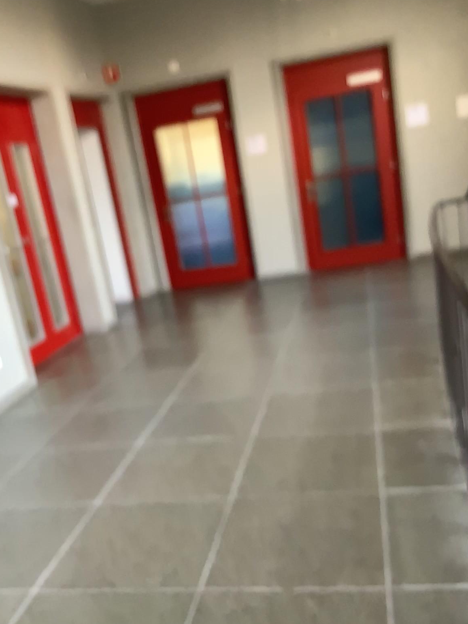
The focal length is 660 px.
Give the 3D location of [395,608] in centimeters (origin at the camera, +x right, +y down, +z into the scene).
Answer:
(54, 99, 219)

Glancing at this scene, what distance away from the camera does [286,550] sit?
2.60m

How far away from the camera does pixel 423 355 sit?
15.0 ft

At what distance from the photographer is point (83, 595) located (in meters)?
2.49

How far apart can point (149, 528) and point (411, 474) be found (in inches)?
47.8

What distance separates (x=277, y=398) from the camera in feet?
13.7

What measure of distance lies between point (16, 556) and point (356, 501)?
1.51m

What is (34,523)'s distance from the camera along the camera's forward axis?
3.10m

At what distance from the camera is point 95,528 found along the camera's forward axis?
2964 mm

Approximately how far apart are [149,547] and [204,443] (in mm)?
992

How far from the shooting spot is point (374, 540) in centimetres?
257

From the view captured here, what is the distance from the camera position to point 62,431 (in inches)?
167

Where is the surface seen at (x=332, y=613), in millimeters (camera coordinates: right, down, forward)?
(332, 1021, 2204)

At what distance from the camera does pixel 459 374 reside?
2768 mm

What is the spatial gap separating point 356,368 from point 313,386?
40cm

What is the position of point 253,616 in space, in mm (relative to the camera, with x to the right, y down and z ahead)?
(67, 1052, 2241)
